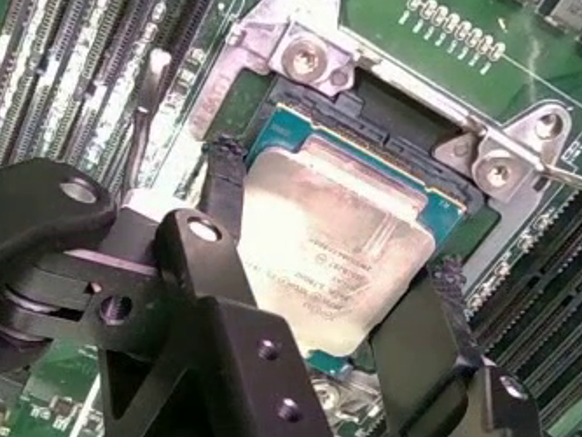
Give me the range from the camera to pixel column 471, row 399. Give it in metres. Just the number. 0.117
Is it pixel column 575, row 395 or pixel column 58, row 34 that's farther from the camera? pixel column 575, row 395
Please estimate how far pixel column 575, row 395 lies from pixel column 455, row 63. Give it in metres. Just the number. 0.093
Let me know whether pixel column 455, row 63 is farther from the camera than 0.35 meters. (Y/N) N
